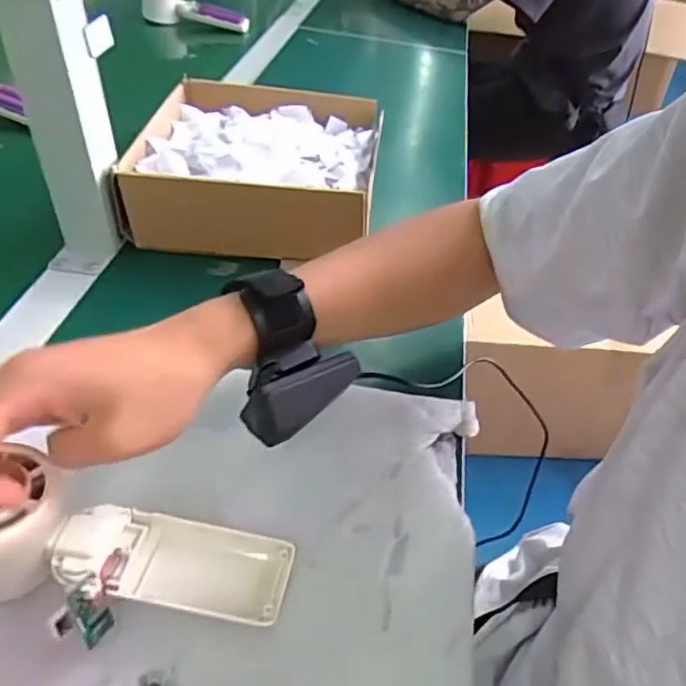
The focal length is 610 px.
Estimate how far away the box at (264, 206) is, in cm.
57.5
